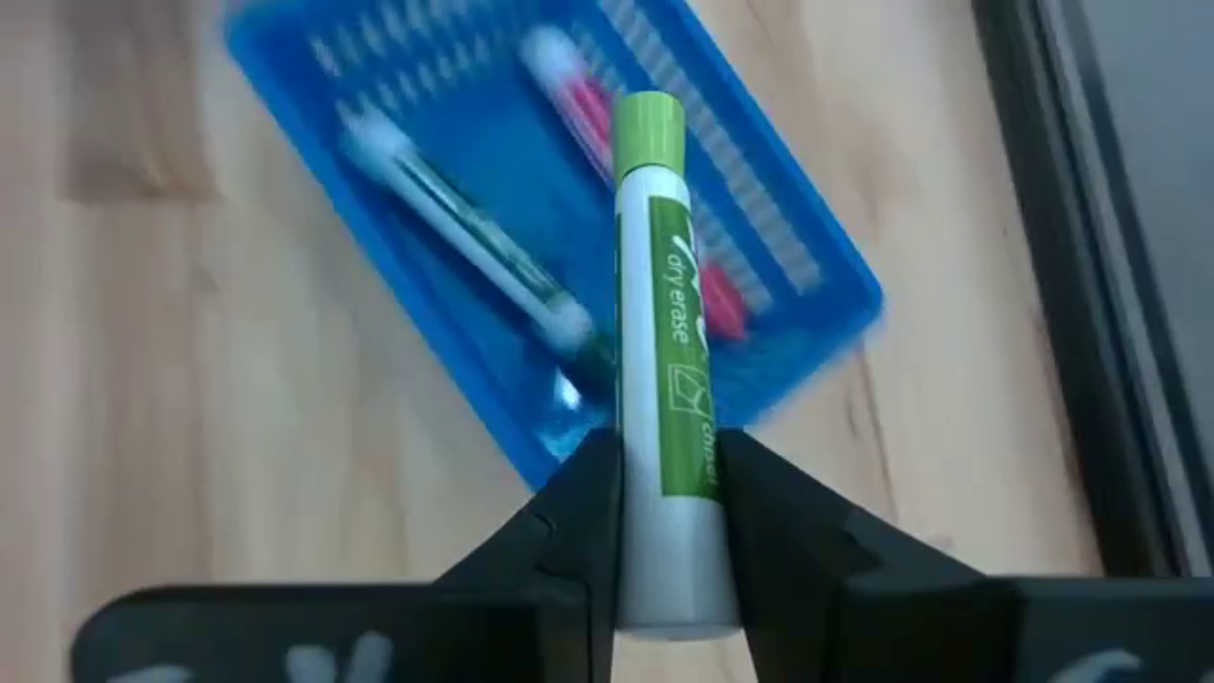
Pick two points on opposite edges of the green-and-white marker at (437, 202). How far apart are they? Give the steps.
Actual size ≈ 11.0 cm
Edges: (345, 108), (606, 376)
Apparent size = √((606 - 345)² + (376 - 108)²) = 374 px
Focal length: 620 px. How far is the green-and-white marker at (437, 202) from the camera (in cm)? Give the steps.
Depth = focal length · actual size / apparent size = 620 · 11.0 / 374 = 18.2 cm
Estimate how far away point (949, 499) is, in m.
0.238
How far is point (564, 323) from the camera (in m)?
0.195
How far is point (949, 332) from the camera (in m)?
0.252
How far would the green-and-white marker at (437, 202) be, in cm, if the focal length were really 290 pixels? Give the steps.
Depth = focal length · actual size / apparent size = 290 · 11.0 / 374 = 8.5 cm
